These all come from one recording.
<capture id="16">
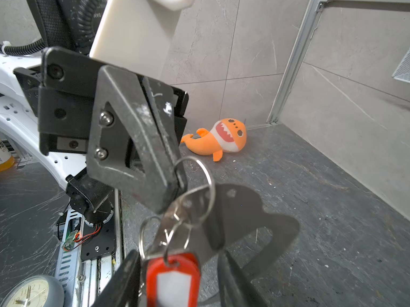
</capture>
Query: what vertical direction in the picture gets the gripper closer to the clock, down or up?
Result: down
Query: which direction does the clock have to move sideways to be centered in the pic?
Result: right
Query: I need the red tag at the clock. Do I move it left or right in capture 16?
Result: left
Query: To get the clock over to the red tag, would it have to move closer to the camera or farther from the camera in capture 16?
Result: closer
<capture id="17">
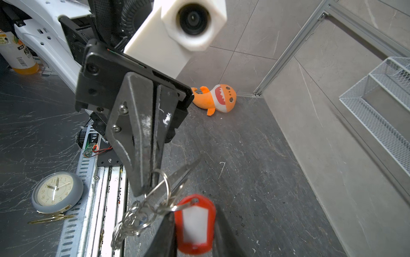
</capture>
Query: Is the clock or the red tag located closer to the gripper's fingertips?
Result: red tag
